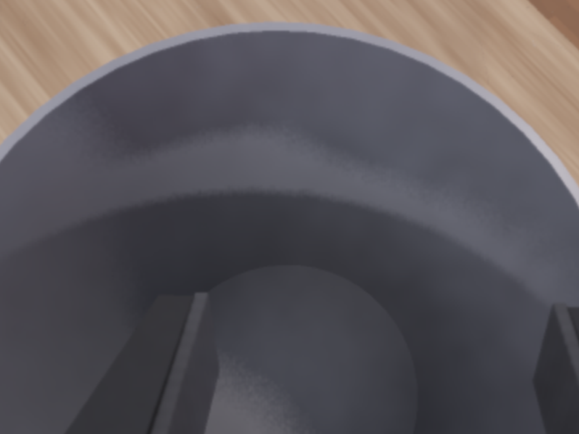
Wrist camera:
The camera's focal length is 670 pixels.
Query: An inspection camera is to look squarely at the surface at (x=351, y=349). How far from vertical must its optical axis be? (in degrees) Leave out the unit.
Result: 0
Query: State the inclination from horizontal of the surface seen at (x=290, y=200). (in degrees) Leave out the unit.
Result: 87
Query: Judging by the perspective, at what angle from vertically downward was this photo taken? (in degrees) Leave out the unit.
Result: 18
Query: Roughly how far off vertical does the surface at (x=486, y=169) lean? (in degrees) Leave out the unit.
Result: 0
